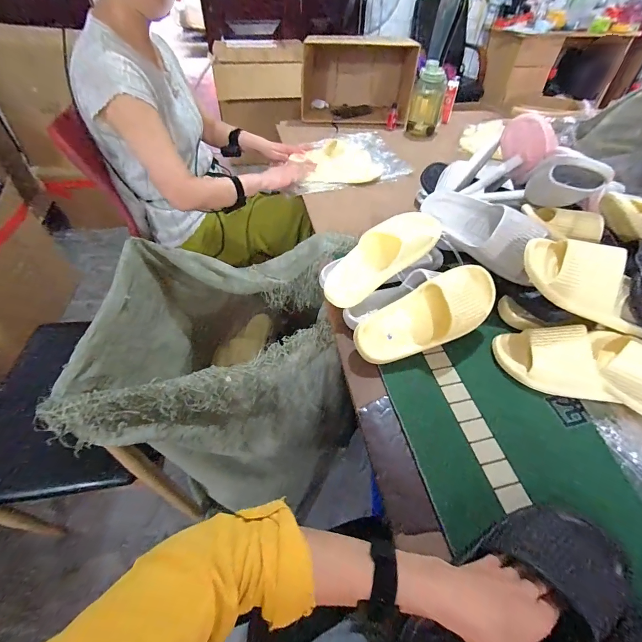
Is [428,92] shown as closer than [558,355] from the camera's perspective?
No

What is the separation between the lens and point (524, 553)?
14.24 inches

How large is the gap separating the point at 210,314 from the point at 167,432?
0.50 meters

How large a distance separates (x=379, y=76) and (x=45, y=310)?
6.019ft

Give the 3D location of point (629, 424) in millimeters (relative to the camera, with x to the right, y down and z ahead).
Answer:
(449, 151, 491)

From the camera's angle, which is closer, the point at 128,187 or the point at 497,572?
the point at 497,572

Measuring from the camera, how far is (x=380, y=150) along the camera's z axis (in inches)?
42.36

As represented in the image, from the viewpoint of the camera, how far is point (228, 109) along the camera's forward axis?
2449 millimetres

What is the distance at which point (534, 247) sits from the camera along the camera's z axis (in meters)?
0.54

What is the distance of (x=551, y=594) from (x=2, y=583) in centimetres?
119.9

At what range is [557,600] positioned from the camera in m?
0.33

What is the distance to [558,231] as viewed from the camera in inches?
23.84

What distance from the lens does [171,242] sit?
1006 mm

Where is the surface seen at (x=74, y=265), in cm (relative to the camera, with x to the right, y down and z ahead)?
(-124.1, -27.9, 169.6)

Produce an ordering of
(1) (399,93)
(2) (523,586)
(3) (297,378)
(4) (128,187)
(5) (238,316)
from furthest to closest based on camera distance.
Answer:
(1) (399,93), (5) (238,316), (4) (128,187), (3) (297,378), (2) (523,586)

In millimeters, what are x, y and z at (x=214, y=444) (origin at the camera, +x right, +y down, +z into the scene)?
(-209, 243, 661)

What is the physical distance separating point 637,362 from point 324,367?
1.892ft

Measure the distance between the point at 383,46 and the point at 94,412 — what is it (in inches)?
62.12

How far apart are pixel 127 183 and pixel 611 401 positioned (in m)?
1.15

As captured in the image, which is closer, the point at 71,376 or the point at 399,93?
the point at 71,376

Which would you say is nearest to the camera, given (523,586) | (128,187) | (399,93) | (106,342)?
(523,586)

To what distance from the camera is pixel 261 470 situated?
2.653ft

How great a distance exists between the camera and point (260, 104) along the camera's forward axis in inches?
96.80
